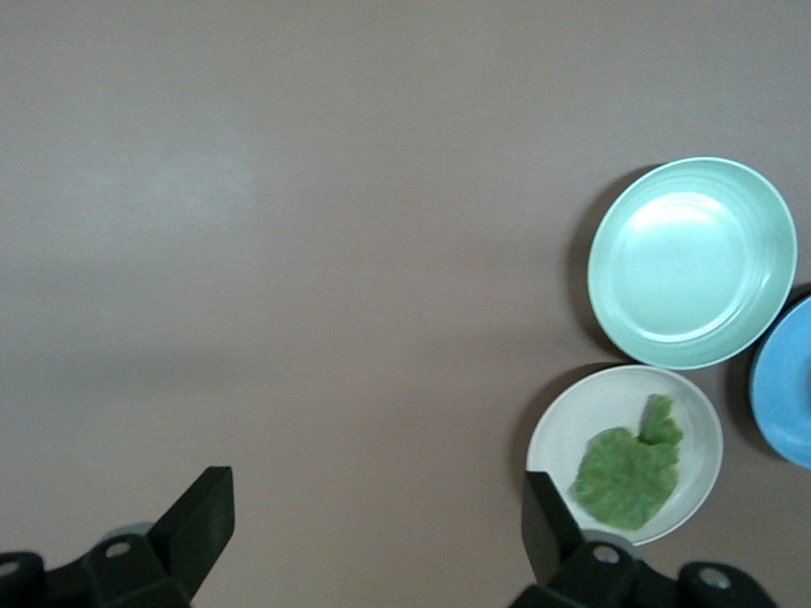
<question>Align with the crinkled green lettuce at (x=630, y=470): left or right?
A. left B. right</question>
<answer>B. right</answer>
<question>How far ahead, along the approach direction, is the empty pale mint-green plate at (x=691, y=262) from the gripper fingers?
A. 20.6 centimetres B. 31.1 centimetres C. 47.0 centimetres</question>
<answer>B. 31.1 centimetres</answer>
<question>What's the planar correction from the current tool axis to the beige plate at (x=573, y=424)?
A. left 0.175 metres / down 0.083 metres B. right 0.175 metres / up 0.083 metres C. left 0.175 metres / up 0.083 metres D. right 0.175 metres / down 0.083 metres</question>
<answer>D. right 0.175 metres / down 0.083 metres</answer>
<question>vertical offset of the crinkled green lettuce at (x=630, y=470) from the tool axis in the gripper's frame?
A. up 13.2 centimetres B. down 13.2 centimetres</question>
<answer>B. down 13.2 centimetres</answer>
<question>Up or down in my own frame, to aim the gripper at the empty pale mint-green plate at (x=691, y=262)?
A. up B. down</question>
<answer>A. up</answer>
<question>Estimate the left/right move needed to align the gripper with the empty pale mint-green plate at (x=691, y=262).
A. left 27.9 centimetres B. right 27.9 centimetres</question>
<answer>B. right 27.9 centimetres</answer>
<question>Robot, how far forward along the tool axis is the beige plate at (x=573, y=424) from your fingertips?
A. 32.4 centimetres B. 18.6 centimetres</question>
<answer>A. 32.4 centimetres</answer>
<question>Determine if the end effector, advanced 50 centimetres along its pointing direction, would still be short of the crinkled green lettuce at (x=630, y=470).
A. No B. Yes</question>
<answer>A. No</answer>
